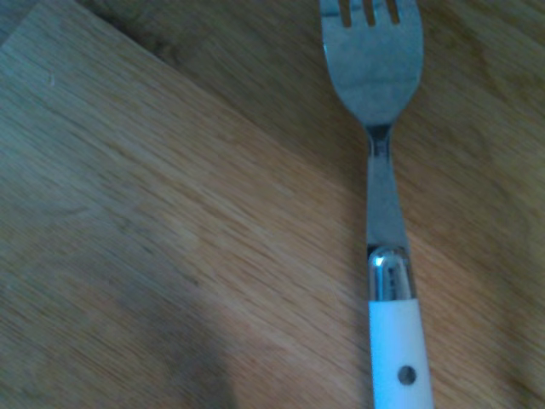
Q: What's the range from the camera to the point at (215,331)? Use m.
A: around 0.141 meters
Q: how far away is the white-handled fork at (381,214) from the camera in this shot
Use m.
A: around 0.136 meters
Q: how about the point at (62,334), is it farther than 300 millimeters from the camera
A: no
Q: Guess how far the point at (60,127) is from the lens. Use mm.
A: around 149 millimeters
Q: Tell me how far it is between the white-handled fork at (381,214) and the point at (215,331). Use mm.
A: around 56 millimeters
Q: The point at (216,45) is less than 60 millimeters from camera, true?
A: no
